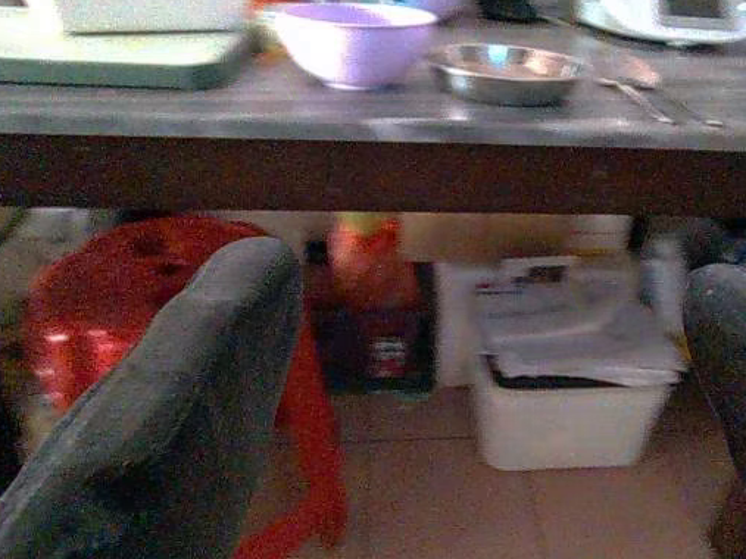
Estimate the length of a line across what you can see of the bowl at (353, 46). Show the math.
True size ≈ 13.1 cm
Endpoints: (284, 46), (428, 46)
Apparent size = 428 − 284 = 144 px
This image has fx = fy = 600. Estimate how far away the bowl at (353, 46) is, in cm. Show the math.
Depth = focal length × true size / apparent size = 600 × 13.1 / 144 = 54.6 cm
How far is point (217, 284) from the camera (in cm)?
8.2
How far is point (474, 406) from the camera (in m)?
1.202
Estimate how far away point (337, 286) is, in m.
1.177
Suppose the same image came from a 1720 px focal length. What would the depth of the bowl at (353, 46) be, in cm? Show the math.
Depth = focal length × true size / apparent size = 1720 × 13.1 / 144 = 156.5 cm
